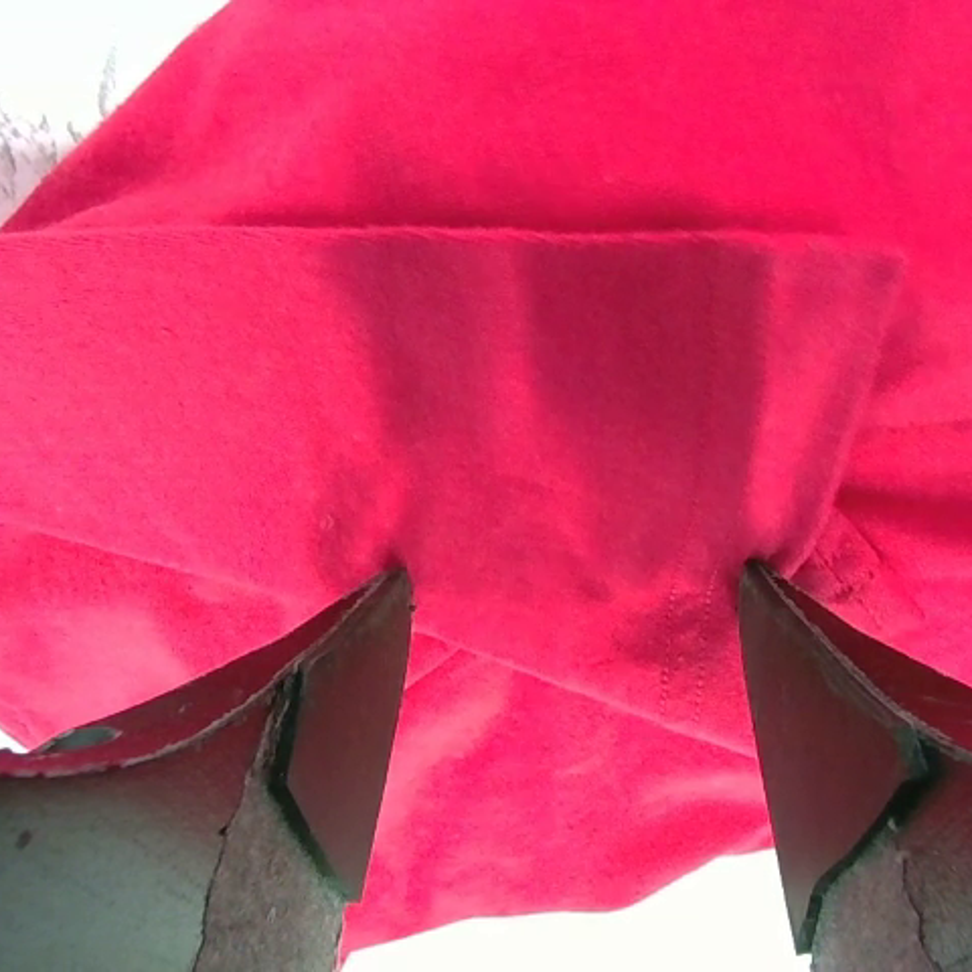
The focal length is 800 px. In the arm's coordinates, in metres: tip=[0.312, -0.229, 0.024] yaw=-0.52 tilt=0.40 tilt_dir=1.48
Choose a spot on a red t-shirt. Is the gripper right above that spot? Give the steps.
Red t-shirt: at (561, 308)
Going straight down, the gripper lands at: (571, 588)
Gap right in the image: about 0.000 m
Gap up in the image: about 0.056 m
Image right, in the arm's axes = (cos(yaw), sin(yaw)) = (cos(-0.52), sin(-0.52)) = (0.868, -0.497)
Image up, in the arm's axes = (-sin(yaw), cos(yaw)) = (0.497, 0.868)
Move = gap right * image right + gap up * image up = 0.000 * (0.868, -0.497) + 0.056 * (0.497, 0.868) = (0.028, 0.049) m
Target = tip + move = (0.312, -0.229) + (0.028, 0.049) = (0.340, -0.180) m
Length of the move = sqrt(0.028^2 + 0.049^2) = 0.056 m
Lined up (within 0.02 m)? 0.056 >= 0.02, so no
